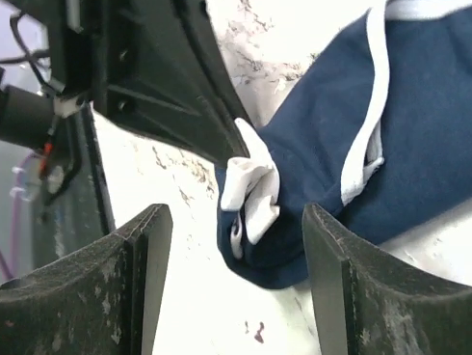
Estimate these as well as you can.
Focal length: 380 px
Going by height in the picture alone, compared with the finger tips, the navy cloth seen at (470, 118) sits higher.
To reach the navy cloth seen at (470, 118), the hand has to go right.
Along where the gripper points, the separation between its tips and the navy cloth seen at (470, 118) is 0.016 m.
